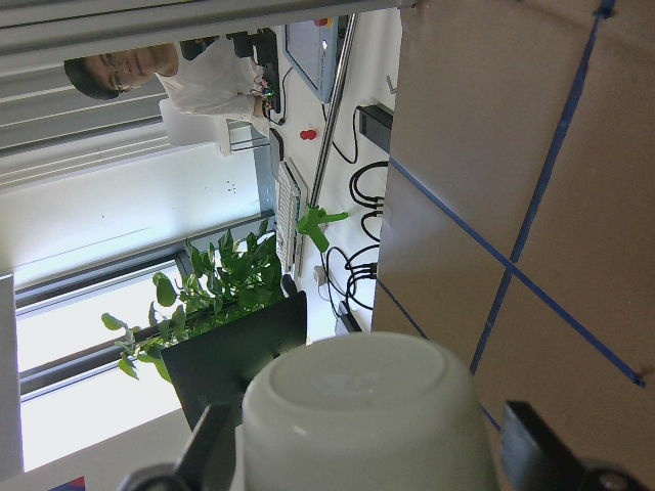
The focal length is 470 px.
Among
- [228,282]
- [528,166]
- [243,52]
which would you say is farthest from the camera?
[228,282]

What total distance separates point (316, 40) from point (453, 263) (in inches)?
19.36

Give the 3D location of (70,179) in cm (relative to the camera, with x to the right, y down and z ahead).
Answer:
(-180.8, -43.4, 324.8)

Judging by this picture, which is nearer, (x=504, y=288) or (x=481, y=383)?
(x=504, y=288)

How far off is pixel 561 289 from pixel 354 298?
0.620 m

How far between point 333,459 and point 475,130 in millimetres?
449

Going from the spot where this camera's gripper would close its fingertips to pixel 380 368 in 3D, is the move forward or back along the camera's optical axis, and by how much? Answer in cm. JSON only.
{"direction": "back", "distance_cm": 4.3}

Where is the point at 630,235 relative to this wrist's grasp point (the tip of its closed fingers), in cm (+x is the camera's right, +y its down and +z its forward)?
(22.4, -6.5, 21.3)

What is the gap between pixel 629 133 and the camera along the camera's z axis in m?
0.347

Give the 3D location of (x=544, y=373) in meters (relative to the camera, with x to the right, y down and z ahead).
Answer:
(0.230, 0.143, 0.514)

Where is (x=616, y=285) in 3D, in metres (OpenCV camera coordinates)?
(0.239, 0.037, 0.398)

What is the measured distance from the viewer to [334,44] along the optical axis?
78.1 centimetres

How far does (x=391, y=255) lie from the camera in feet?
2.458

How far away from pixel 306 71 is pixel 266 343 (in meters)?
0.585

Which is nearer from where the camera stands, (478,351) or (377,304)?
(478,351)

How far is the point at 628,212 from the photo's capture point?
36.7 cm

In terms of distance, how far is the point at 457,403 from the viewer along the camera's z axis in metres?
0.107

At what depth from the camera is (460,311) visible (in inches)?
24.65

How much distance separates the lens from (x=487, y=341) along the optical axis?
0.590m

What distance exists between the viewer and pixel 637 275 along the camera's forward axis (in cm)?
37.8

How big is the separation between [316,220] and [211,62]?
73.0cm

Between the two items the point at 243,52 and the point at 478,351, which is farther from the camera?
the point at 243,52

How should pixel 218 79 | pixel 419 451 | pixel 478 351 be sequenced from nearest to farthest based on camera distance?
pixel 419 451
pixel 478 351
pixel 218 79

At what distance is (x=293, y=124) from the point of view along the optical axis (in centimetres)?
113.8

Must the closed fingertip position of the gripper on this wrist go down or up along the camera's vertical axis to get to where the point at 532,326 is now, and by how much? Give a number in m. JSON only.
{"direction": "down", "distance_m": 0.031}

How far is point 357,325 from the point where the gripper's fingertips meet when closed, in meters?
0.997

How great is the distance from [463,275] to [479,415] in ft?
1.622
